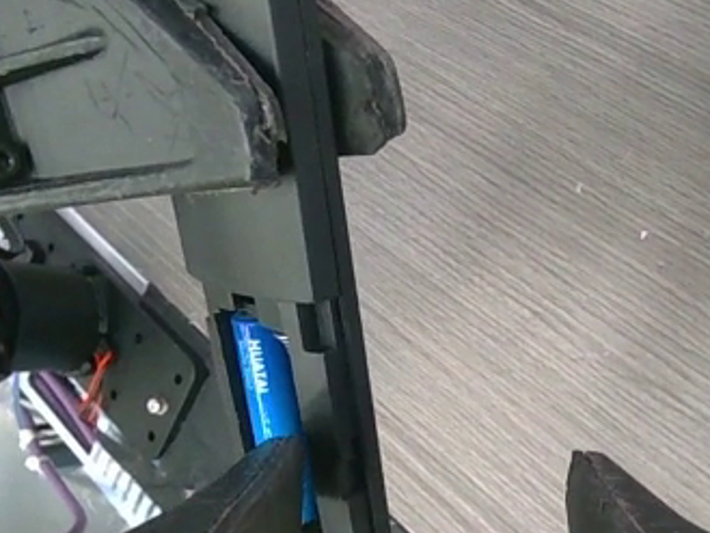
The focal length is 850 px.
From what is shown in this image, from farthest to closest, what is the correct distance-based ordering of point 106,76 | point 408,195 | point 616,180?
1. point 408,195
2. point 616,180
3. point 106,76

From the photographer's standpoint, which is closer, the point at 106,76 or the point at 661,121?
the point at 106,76

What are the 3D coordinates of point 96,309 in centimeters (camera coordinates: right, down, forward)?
(-14.6, 2.6, 50.0)

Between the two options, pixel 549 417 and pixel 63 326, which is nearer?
pixel 549 417

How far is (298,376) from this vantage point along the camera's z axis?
144 millimetres

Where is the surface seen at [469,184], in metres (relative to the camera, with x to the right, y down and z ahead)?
(0.051, -0.036, 0.378)

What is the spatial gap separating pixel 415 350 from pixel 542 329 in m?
0.065

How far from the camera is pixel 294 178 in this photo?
0.427 ft

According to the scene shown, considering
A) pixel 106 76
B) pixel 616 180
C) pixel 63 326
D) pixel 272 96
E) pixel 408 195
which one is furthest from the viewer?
pixel 63 326

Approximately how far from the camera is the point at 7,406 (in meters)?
0.588

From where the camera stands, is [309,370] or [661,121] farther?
[661,121]

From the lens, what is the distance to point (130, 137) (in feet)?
0.464

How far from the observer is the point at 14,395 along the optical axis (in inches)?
22.68

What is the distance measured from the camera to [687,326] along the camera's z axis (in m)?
0.313

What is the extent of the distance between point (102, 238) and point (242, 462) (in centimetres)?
43.0

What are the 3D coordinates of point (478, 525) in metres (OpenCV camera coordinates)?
(0.054, 0.115, 0.363)

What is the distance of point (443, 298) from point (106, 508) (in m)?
0.270

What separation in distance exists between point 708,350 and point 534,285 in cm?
7.9

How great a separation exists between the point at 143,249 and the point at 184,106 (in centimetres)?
39.6

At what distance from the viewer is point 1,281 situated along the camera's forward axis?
18.43 inches

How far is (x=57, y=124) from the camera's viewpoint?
0.520ft

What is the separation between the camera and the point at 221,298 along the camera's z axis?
0.515ft

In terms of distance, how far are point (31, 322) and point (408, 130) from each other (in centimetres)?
22.8
